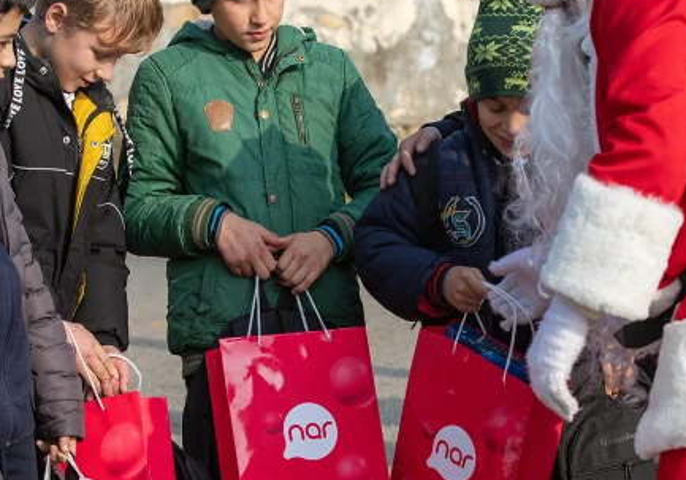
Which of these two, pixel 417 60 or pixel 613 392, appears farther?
pixel 417 60

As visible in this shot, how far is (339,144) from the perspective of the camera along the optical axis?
14.1 feet

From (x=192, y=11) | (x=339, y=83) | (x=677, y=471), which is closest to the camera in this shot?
(x=677, y=471)

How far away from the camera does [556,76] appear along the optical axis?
3.23m

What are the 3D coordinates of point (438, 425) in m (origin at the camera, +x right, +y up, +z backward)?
(0.20, -0.39, -3.82)

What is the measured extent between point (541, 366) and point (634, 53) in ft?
1.71

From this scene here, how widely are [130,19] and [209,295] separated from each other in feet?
2.07

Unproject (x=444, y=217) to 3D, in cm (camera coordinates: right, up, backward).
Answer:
(22, 5, -391)

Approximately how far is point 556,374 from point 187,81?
1487 millimetres

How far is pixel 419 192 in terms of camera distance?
13.0ft

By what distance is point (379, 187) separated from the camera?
412 centimetres

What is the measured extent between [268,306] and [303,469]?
15.0 inches

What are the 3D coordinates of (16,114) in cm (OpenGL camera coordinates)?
(-69, 27, -396)

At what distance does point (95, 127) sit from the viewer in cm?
409

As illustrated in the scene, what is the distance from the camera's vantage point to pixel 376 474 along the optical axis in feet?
12.8

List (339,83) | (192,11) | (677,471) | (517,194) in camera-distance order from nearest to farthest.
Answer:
(677,471) → (517,194) → (339,83) → (192,11)

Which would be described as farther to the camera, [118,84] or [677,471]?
[118,84]

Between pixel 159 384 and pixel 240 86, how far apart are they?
456 centimetres

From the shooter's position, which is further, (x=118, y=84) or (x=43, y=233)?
(x=118, y=84)

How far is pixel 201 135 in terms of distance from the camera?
4.10 m

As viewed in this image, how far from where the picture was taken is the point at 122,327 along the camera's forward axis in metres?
4.22

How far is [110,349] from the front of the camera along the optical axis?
13.6 feet

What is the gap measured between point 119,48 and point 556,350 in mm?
1585
